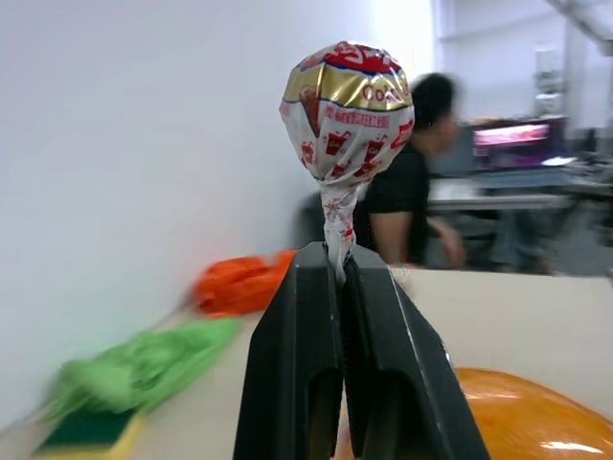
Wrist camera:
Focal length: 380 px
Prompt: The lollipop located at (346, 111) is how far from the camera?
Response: 7.6 cm or so.

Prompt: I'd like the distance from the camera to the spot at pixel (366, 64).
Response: About 7.9 cm.

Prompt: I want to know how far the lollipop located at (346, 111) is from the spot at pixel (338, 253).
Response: Best guess: 3.1 cm.

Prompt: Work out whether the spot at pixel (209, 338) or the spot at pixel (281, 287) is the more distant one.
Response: The spot at pixel (209, 338) is farther.

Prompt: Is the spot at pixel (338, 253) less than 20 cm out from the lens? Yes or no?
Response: yes

